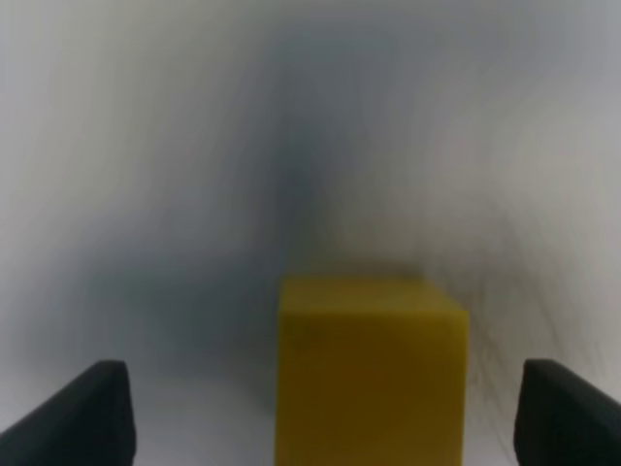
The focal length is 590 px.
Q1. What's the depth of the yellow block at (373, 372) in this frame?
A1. 122 mm from the camera.

